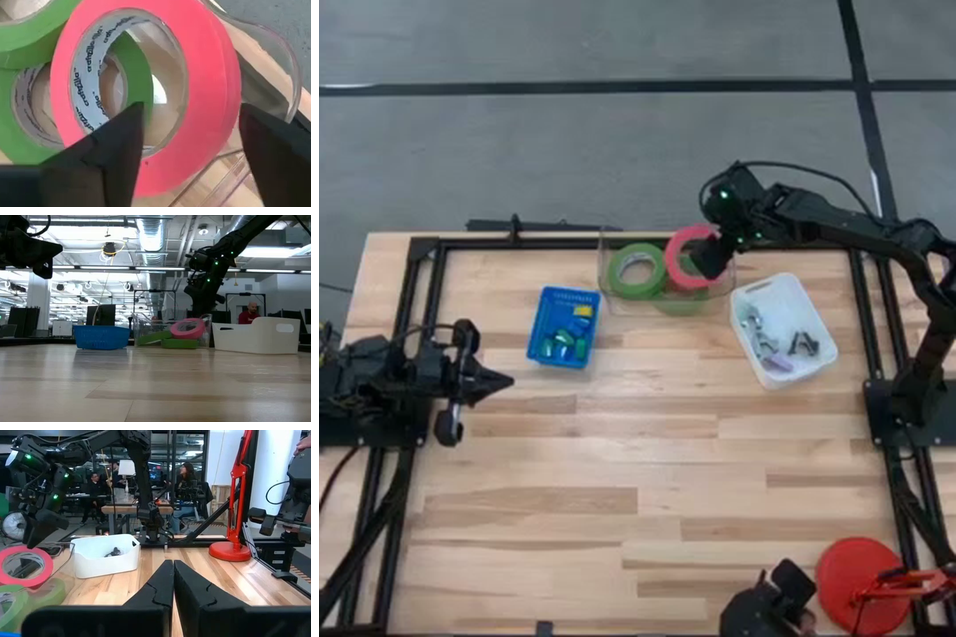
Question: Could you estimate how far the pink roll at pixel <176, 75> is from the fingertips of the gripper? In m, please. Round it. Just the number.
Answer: 0.08

